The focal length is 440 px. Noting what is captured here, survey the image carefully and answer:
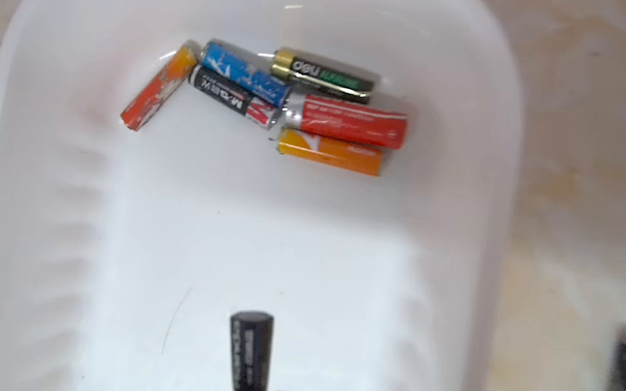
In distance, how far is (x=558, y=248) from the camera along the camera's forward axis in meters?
0.19

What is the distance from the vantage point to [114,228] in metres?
0.20

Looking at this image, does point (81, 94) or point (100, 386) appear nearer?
point (81, 94)

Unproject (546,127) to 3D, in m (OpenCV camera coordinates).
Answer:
(0.090, -0.026, 0.189)

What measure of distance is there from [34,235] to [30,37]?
0.228ft

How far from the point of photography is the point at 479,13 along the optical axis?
0.415 ft

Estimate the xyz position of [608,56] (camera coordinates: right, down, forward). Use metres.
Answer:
(0.113, -0.051, 0.189)

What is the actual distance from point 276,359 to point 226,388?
1.02 inches

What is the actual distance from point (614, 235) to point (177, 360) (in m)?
0.18

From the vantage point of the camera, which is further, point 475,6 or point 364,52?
point 364,52

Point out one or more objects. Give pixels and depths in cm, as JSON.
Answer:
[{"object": "dark battery", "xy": [251, 353], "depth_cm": 9.0}, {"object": "storage box", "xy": [226, 238], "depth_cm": 19.2}]

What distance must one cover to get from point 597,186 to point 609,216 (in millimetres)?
11

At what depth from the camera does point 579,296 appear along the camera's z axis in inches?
7.32

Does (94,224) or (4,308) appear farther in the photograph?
(94,224)

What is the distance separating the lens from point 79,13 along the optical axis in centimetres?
15.0

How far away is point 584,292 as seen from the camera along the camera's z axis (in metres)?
0.19

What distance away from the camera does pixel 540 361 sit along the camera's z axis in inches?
7.32

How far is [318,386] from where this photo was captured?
0.19 metres
